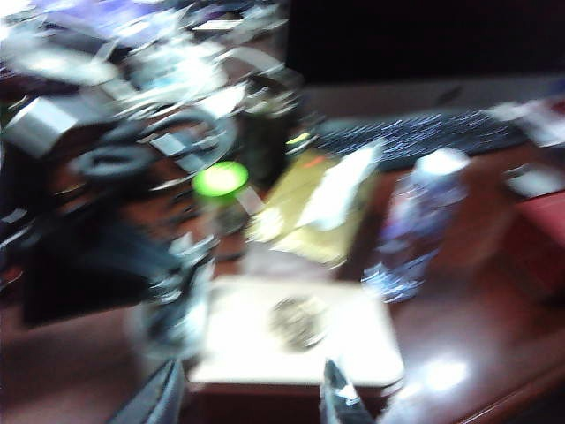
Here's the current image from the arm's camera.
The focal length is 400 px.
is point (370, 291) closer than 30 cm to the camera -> No.
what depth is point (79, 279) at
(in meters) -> I'd estimate 0.244 m.
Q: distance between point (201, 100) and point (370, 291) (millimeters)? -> Straight line: 548 mm.
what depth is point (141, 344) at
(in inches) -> Roughly 11.4 in from the viewpoint.
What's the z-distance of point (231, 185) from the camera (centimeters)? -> The camera is 47.2 cm from point (231, 185).
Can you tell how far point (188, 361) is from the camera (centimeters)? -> Close to 29.2 cm.
